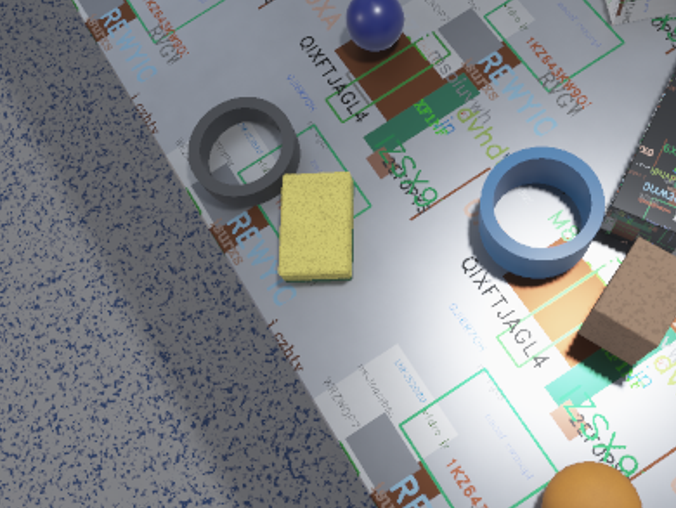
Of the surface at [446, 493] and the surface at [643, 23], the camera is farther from the surface at [643, 23].
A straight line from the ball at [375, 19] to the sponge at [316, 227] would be 19 cm long.
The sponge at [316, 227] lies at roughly 59 cm from the camera.
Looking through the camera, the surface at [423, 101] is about 64 cm away.
